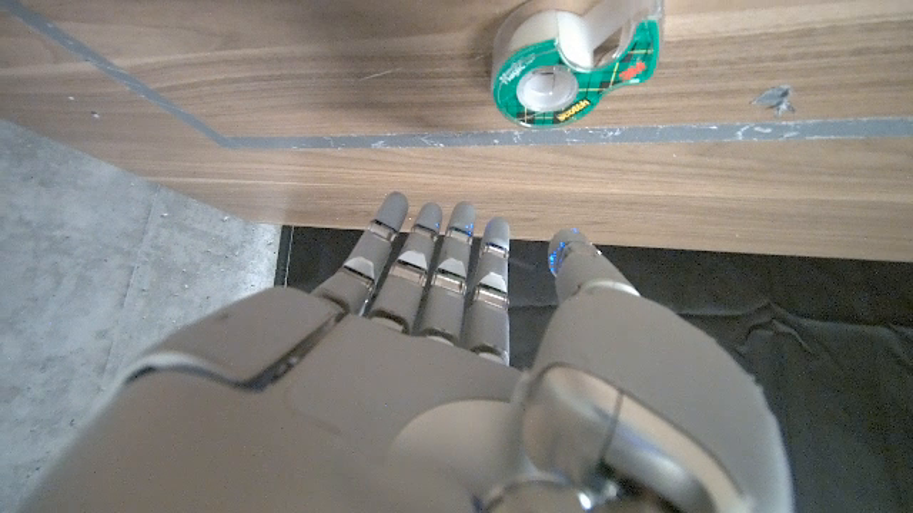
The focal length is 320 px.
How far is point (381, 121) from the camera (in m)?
0.236
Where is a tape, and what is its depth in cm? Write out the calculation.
Position in the image: (575, 47)
Opposite edges: (494, 64), (655, 64)
Size in pixels = 655 - 494 = 161 px
Actual size ~ 7.0 cm
Depth = focal length * actual size / size in pixels = 320 * 7.0 / 161 = 13.9 cm
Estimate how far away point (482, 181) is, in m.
0.309
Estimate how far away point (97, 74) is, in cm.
22.2
